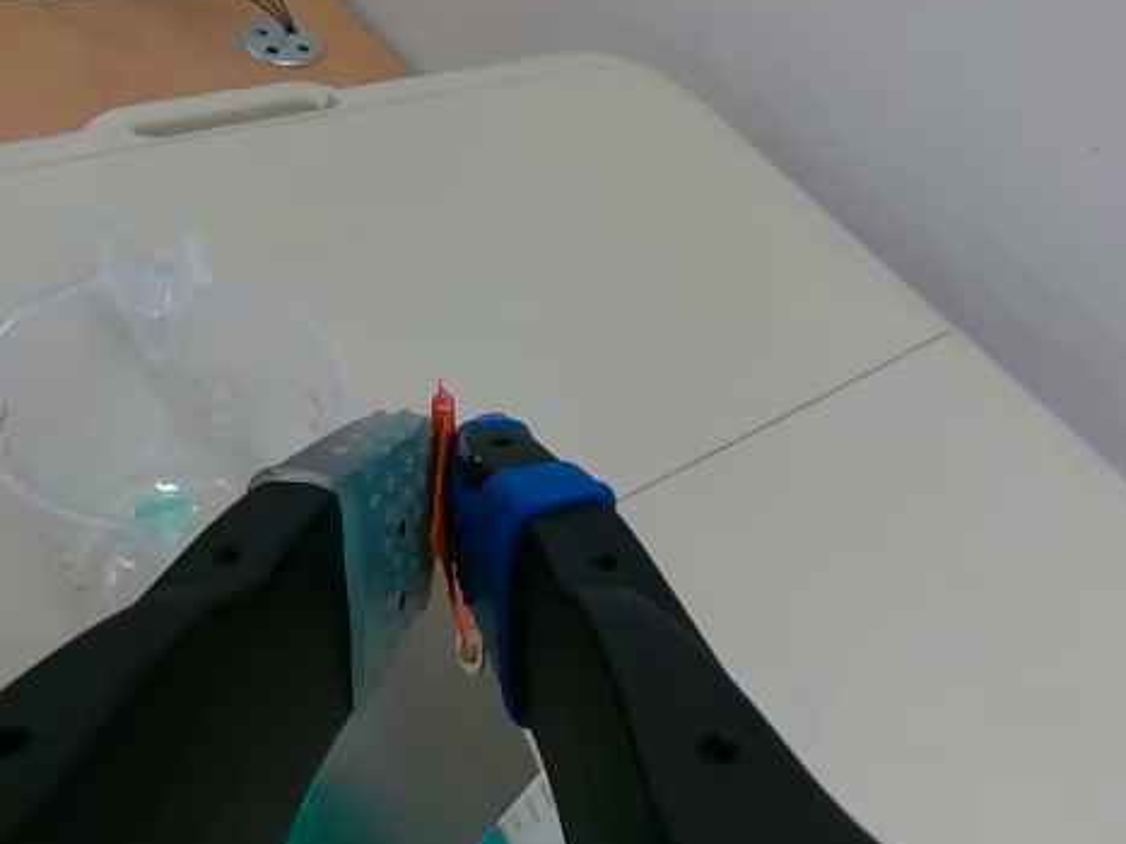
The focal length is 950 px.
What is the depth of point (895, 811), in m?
0.32
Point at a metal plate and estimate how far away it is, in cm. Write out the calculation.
Pixel: (266, 39)
Edge pixels: (241, 34), (321, 54)
Apparent size = √((321 − 241)² + (54 − 34)²) = 82 px
Physical size ≈ 7.5 cm
Distance = focal length × physical size / apparent size = 950 × 7.5 / 82 = 86.9 cm
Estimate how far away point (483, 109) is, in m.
0.51
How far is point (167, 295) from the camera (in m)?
0.29
